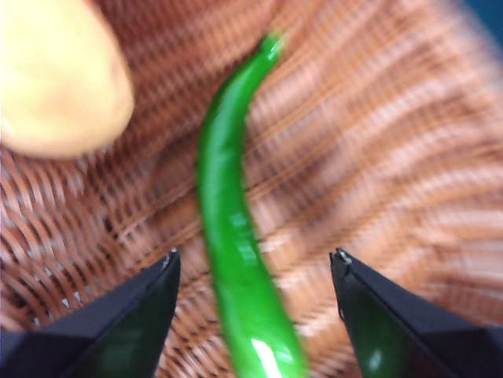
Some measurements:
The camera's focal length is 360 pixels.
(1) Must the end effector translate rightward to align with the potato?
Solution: nope
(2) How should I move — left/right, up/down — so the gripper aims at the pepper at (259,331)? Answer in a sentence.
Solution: To face the pepper at (259,331) head-on, the hand should translate 0.1 cm to the right and 3.3 cm down.
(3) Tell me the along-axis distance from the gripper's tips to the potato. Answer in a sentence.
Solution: The forward offset of the potato from the gripper's fingertips along the gripper's pointing direction is 2.1 cm.
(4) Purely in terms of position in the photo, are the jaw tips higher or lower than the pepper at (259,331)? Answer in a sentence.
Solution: In the photo, the jaw tips appear higher than the pepper at (259,331).
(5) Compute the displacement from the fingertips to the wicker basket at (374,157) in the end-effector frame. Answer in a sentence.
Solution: To land the fingertips on the wicker basket, translate the gripper 6.0 cm to the right, 2.2 cm up and 6.4 cm forward.
